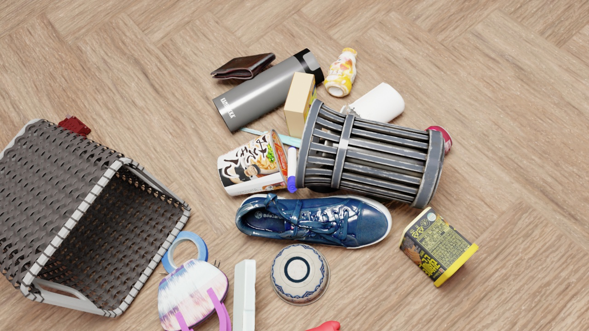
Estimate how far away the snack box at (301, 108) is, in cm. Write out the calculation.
Opposite edges: (309, 73), (290, 136)
Actual span across the view ≈ 13.6 cm
Span in pixels = √((309 − 290)² + (136 − 73)²) = 66 px
Focal length ≈ 420 px
Distance = focal length × actual span ÷ span in pixels = 420 × 13.6 ÷ 66 = 86.5 cm
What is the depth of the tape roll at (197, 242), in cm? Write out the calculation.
Opposite edges: (161, 260), (206, 245)
Actual span across the view ≈ 9.5 cm
Span in pixels = √((206 − 161)² + (260 − 245)²) = 47 px
Distance = focal length × actual span ÷ span in pixels = 420 × 9.5 ÷ 47 = 84.9 cm
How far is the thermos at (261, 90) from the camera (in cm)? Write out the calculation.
Opposite edges: (221, 117), (317, 62)
Actual span across the view ≈ 24.4 cm
Span in pixels = √((317 − 221)² + (117 − 62)²) = 111 px
Distance = focal length × actual span ÷ span in pixels = 420 × 24.4 ÷ 111 = 92.3 cm
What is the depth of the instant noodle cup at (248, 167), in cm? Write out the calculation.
Opposite edges: (221, 182), (286, 156)
Actual span across the view ≈ 14.1 cm
Span in pixels = √((286 − 221)² + (182 − 156)²) = 70 px
Distance = focal length × actual span ÷ span in pixels = 420 × 14.1 ÷ 70 = 84.6 cm
